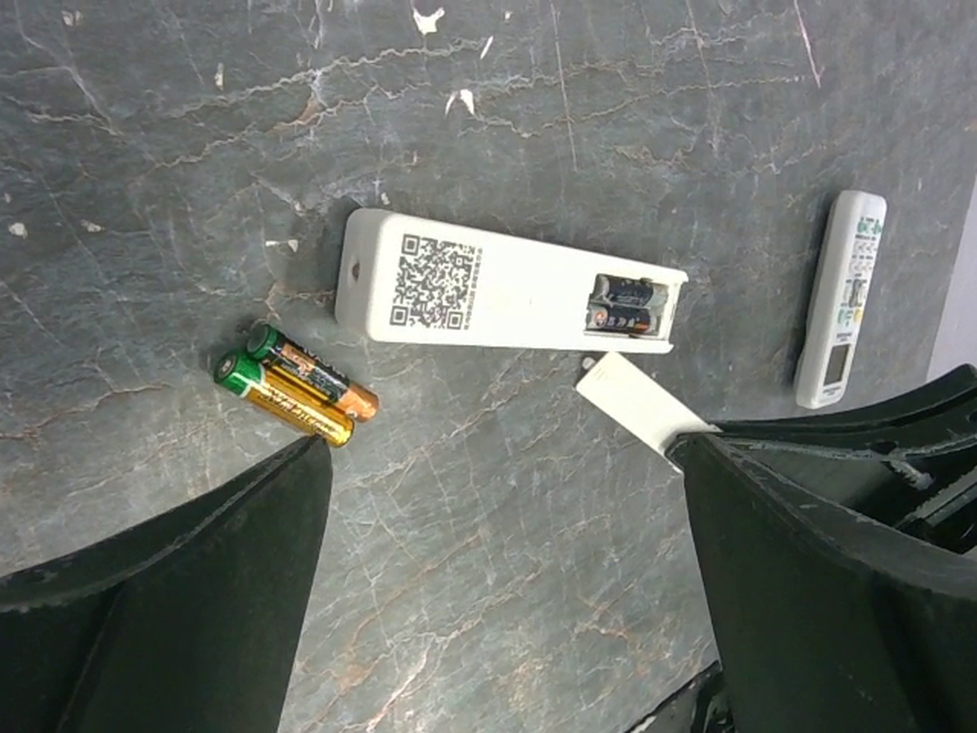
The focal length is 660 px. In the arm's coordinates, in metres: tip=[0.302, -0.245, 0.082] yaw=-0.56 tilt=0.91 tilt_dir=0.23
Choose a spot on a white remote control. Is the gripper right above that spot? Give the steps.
White remote control: at (848, 258)
Going straight down, the gripper lands at: (360, 386)
Error right in the picture ≈ 0.313 m
Error up in the picture ≈ 0.012 m
Picture right, in the arm's axes = (cos(yaw), sin(yaw)) = (cos(-0.56), sin(-0.56)) = (0.847, -0.531)
Picture up, in the arm's axes = (-sin(yaw), cos(yaw)) = (0.531, 0.847)
Move = error right × picture right + error up × picture up = 0.313 × (0.847, -0.531) + 0.012 × (0.531, 0.847) = (0.271, -0.156) m
New position = tip + move = (0.302, -0.245) + (0.271, -0.156) = (0.573, -0.401) m
Length of the move = √(0.271² + (-0.156)²) = 0.313 m
Lined up (within 0.02 m)? 0.313 ≥ 0.02, so no
